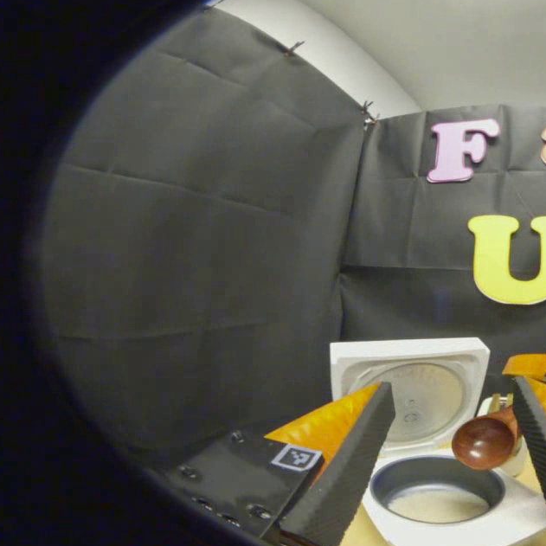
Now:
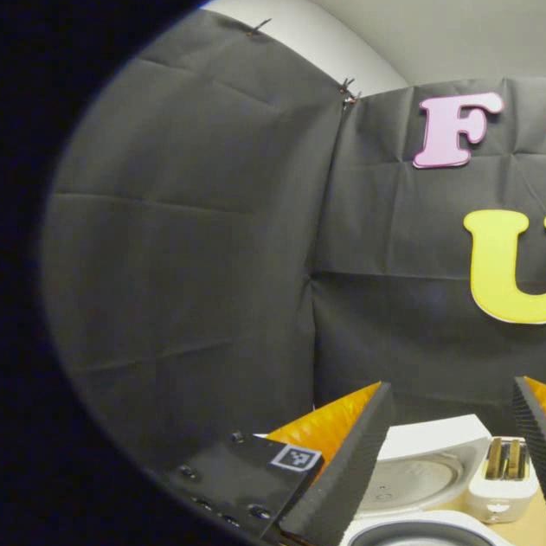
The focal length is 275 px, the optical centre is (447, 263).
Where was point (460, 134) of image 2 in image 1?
[465, 155]
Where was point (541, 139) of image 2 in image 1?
[529, 158]
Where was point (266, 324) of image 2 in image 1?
[302, 305]
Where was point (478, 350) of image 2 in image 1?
[480, 326]
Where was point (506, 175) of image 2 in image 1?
[501, 187]
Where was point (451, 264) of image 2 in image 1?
[458, 257]
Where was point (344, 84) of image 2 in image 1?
[365, 106]
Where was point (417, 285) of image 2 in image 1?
[430, 274]
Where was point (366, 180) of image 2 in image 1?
[387, 191]
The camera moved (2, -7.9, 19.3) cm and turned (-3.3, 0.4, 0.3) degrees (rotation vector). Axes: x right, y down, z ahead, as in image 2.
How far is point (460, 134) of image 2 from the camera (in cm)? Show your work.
In image 1: (465, 155)
Lens distortion: too large to triangulate
Depth by eye: about 84.2 cm
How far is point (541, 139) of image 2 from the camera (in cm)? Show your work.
In image 1: (529, 158)
Lens distortion: too large to triangulate
Depth by eye: about 75.5 cm
